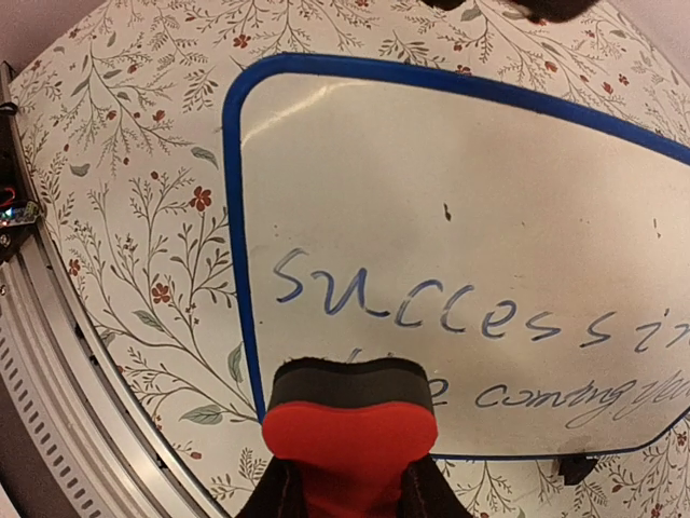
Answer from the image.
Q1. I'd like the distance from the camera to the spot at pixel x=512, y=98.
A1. 9.0 centimetres

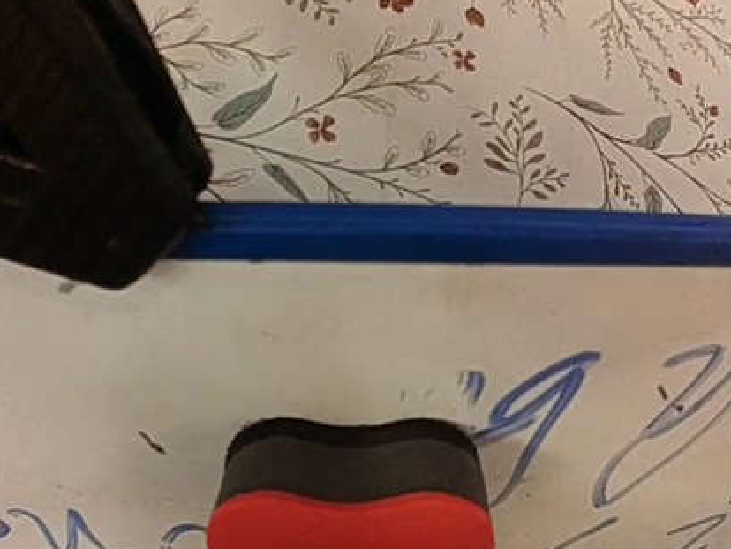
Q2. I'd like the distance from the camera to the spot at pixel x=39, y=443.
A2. 9.0 centimetres

